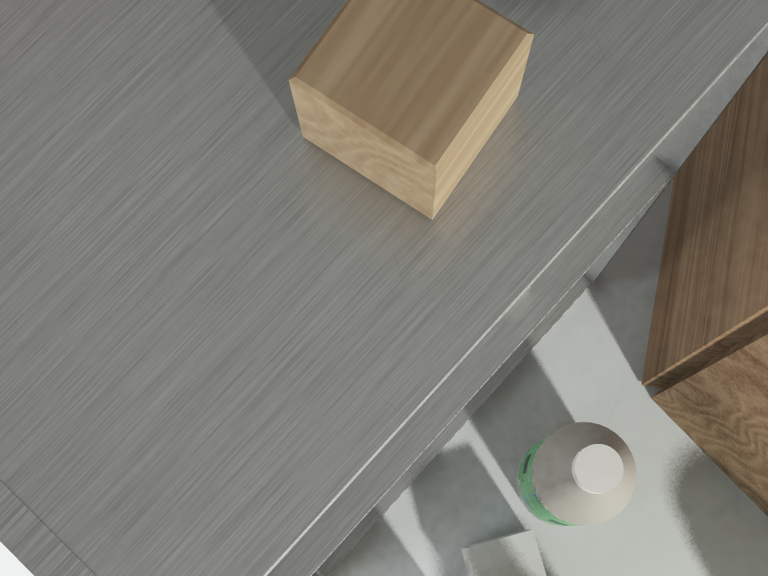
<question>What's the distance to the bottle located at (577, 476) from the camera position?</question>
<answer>Depth: 70.7 centimeters.</answer>
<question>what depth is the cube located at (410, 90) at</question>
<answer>It's about 29.8 centimeters away.</answer>
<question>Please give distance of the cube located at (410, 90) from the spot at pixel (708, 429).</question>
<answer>approx 59.8 centimeters</answer>
